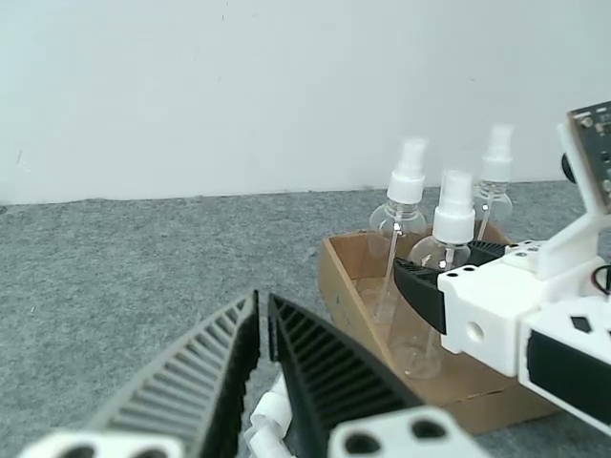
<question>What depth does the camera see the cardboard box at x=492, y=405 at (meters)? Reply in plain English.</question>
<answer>The cardboard box at x=492, y=405 is at a depth of 0.254 meters.</answer>
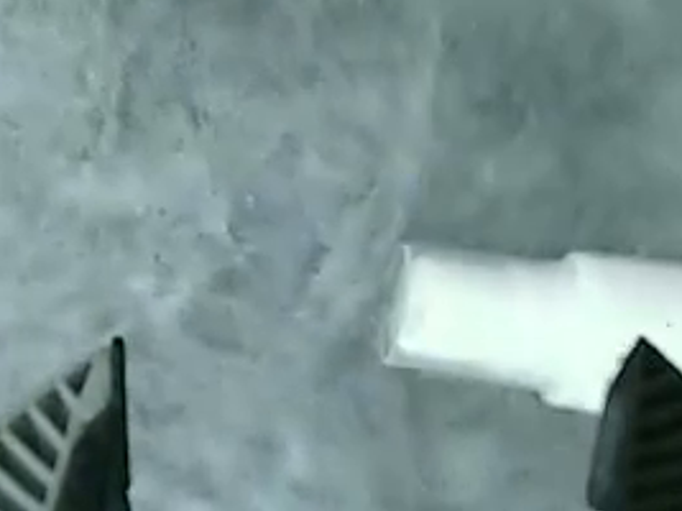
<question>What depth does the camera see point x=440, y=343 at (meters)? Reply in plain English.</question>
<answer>Point x=440, y=343 is at a depth of 0.169 meters.</answer>
